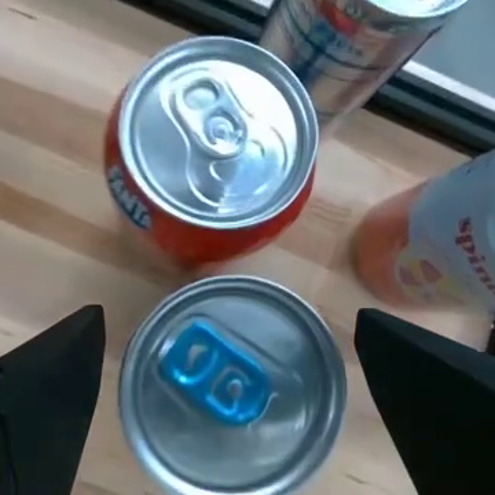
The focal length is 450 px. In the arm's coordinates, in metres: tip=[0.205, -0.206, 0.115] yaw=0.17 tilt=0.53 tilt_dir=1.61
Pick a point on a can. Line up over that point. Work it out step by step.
Can: pixel (233, 389)
Spot straight below the gripper: (242, 322)
Gap right in the picture ≈ -0.004 m
Gap up in the picture ≈ -0.015 m
Picture right, in the arm's axes = (cos(yaw), sin(yaw)) = (cos(0.17), sin(0.17)) = (0.986, 0.169)
Picture up, in the arm's axes = (-sin(yaw), cos(yaw)) = (-0.169, 0.986)
Move = gap right × picture right + gap up × picture up = -0.004 × (0.986, 0.169) + (-0.015) × (-0.169, 0.986) = (-0.001, -0.015) m
Target = tip + move = (0.205, -0.206) + (-0.001, -0.015) = (0.204, -0.221) m
Length of the move = √((-0.001)² + (-0.015)²) = 0.015 m
Lined up before the move (within 0.02 m)? 0.015 < 0.02, so yes
